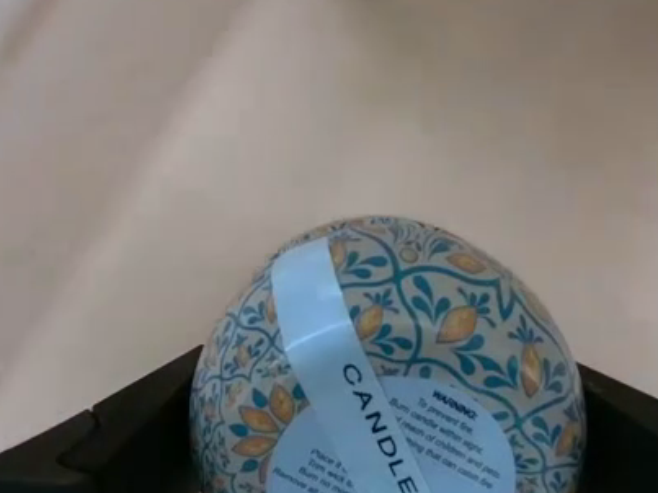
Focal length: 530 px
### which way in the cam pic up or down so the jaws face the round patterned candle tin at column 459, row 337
Up

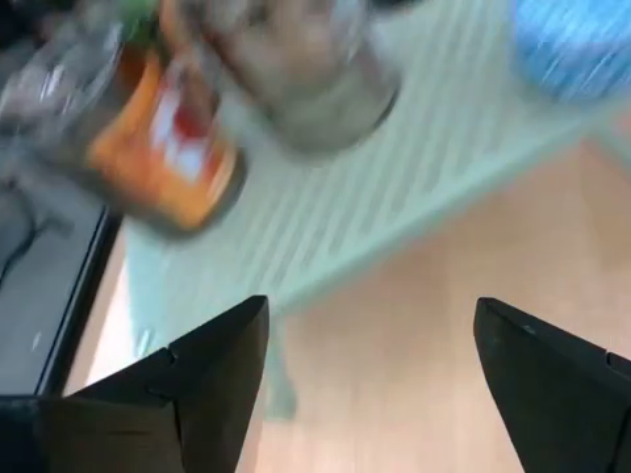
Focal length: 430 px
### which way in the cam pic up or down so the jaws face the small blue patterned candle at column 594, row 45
Up

